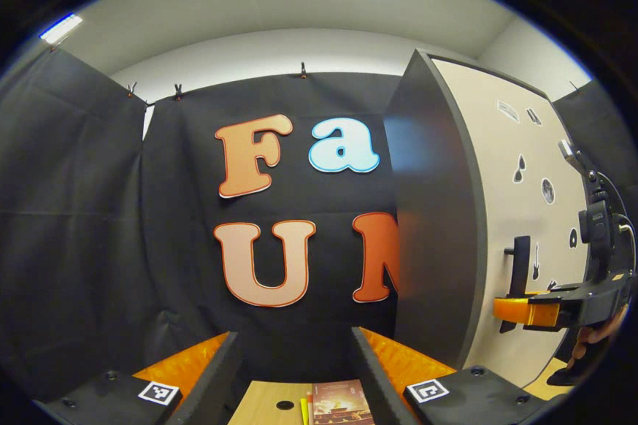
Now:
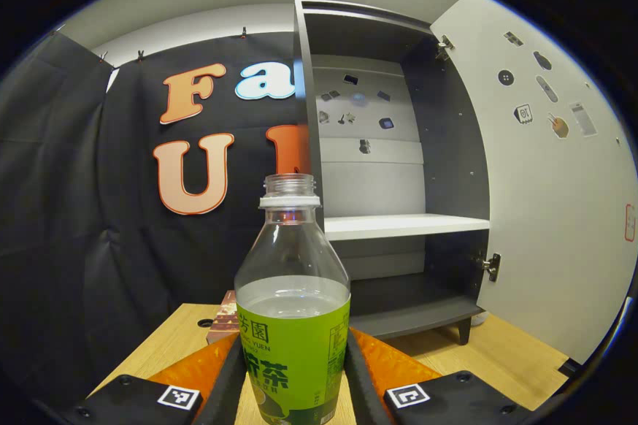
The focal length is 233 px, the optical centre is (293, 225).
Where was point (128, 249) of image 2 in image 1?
[189, 330]
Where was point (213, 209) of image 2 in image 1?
[291, 303]
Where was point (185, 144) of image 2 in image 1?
[255, 229]
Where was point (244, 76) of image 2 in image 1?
[316, 136]
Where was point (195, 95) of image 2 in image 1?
[260, 160]
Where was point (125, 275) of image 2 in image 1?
hidden
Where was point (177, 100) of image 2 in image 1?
[236, 165]
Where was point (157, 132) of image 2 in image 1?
[216, 206]
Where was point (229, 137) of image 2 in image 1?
[310, 226]
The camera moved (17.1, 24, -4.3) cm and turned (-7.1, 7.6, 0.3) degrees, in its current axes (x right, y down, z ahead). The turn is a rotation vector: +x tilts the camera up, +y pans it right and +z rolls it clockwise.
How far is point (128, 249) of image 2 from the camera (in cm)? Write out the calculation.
In image 1: (189, 330)
Lens distortion: too large to triangulate
Estimated depth ≈ 73.3 cm
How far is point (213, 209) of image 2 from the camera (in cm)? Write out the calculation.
In image 1: (291, 303)
Lens distortion: too large to triangulate
Estimated depth ≈ 74.8 cm
